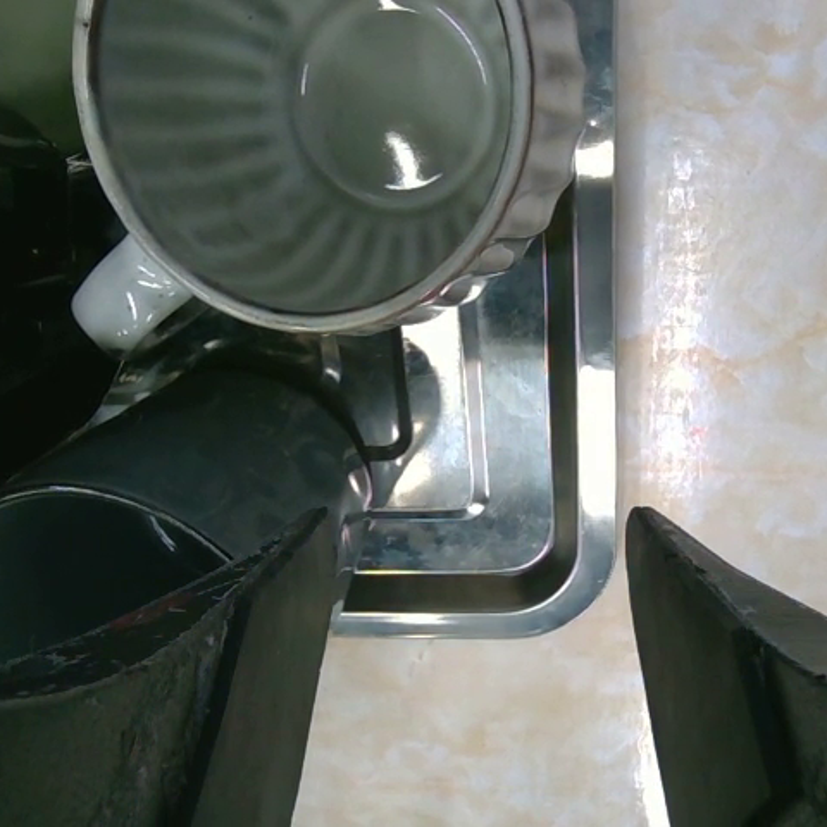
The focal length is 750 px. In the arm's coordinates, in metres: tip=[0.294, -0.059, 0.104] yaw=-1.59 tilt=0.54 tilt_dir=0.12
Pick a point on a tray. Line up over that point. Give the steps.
Tray: pixel (596, 345)
Spot straight below the gripper: (509, 389)
Gap right in the picture ≈ 0.027 m
Gap up in the picture ≈ 0.018 m
Picture right, in the arm's axes = (cos(yaw), sin(yaw)) = (cos(-1.59), sin(-1.59)) = (-0.019, -1.000)
Picture up, in the arm's axes = (-sin(yaw), cos(yaw)) = (1.000, -0.019)
Move = gap right × picture right + gap up × picture up = 0.027 × (-0.019, -1.000) + 0.018 × (1.000, -0.019) = (0.017, -0.027) m
New position = tip + move = (0.294, -0.059) + (0.017, -0.027) = (0.311, -0.086) m
Length of the move = √(0.017² + (-0.027)²) = 0.032 m
Already lined up (within 0.02 m)? 0.032 ≥ 0.02, so no
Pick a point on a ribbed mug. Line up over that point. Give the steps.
Ribbed mug: pixel (321, 138)
Spot straight below the gripper: (509, 389)
Gap right in the picture ≈ -0.052 m
Gap up in the picture ≈ 0.074 m
Picture right, in the arm's axes = (cos(yaw), sin(yaw)) = (cos(-1.59), sin(-1.59)) = (-0.019, -1.000)
Picture up, in the arm's axes = (-sin(yaw), cos(yaw)) = (1.000, -0.019)
Move = gap right × picture right + gap up × picture up = -0.052 × (-0.019, -1.000) + 0.074 × (1.000, -0.019) = (0.075, 0.051) m
New position = tip + move = (0.294, -0.059) + (0.075, 0.051) = (0.369, -0.008) m
Length of the move = √(0.075² + 0.051²) = 0.091 m
Already lined up (within 0.02 m)? 0.091 ≥ 0.02, so no
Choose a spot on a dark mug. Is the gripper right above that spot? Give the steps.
Dark mug: pixel (62, 586)
Spot straight below the gripper: (509, 389)
Gap right in the picture ≈ -0.105 m
Gap up in the picture ≈ -0.032 m
Picture right, in the arm's axes = (cos(yaw), sin(yaw)) = (cos(-1.59), sin(-1.59)) = (-0.019, -1.000)
Picture up, in the arm's axes = (-sin(yaw), cos(yaw)) = (1.000, -0.019)
Move = gap right × picture right + gap up × picture up = -0.105 × (-0.019, -1.000) + (-0.032) × (1.000, -0.019) = (-0.030, 0.106) m
New position = tip + move = (0.294, -0.059) + (-0.030, 0.106) = (0.264, 0.047) m
Length of the move = √((-0.030)² + 0.106²) = 0.110 m
Lined up (within 0.02 m)? 0.110 ≥ 0.02, so no
